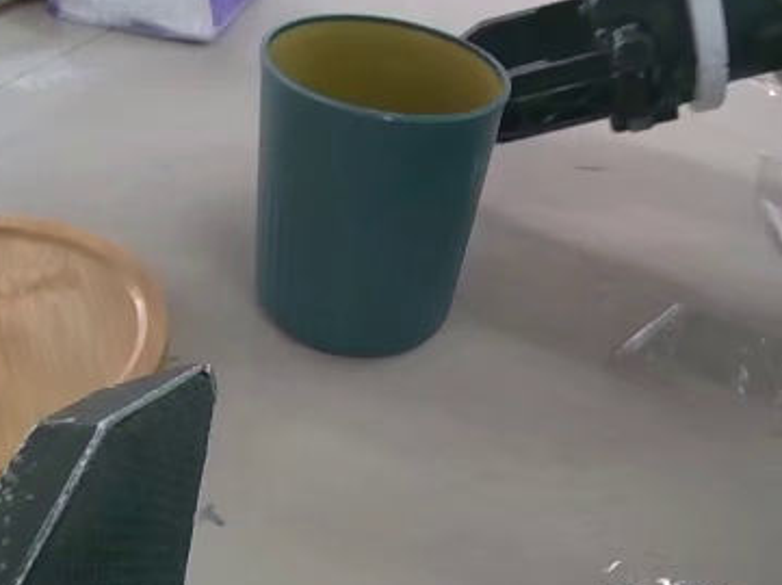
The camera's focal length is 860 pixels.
How wide should I open the fingers to get around the mug?
(A) 1.8 centimeters (B) 6.9 centimeters (C) 3.5 centimeters
Answer: B
What is the true length of the mug, not its size in pixels?
(A) 11.3 centimeters (B) 23.4 centimeters
Answer: A
